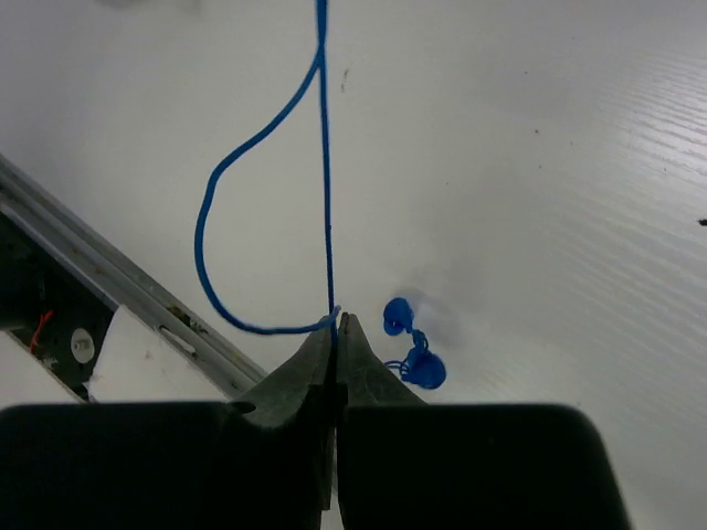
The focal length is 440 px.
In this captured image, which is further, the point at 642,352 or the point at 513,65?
the point at 513,65

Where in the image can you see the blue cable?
[324,166]

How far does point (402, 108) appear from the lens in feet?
0.767

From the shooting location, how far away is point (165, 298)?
327 mm

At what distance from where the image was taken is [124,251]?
0.347 meters

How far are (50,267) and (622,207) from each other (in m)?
0.425

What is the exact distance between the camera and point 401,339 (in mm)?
238

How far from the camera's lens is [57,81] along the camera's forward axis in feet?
1.250

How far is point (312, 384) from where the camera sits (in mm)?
86

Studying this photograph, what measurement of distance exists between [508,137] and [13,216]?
1.437ft

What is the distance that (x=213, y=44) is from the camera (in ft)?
0.967

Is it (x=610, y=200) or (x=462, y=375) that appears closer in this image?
(x=610, y=200)

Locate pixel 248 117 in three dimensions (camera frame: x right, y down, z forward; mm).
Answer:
(-70, -98, 283)

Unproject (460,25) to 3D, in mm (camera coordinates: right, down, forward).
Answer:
(52, -122, 218)

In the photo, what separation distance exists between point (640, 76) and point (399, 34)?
0.387 feet

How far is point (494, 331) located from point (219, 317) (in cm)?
18.4

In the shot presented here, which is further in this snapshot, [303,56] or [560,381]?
[303,56]

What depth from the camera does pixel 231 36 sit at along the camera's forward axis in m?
0.287
